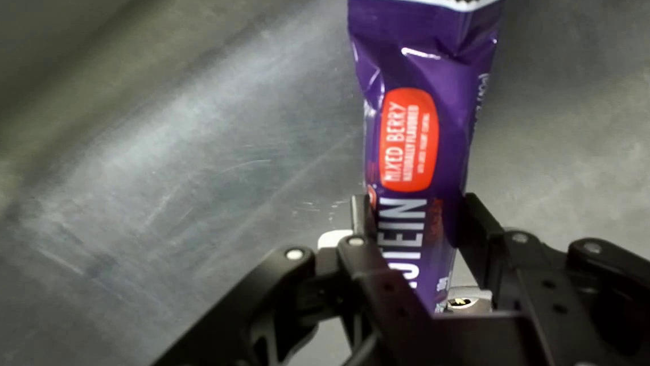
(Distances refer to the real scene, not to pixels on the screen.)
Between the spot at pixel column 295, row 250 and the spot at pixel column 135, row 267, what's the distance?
18.3 cm

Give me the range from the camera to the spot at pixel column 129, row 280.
26.9 cm

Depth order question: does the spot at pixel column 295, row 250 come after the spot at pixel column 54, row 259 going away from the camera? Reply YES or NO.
NO

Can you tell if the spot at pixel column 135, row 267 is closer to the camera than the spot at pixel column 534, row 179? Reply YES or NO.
NO

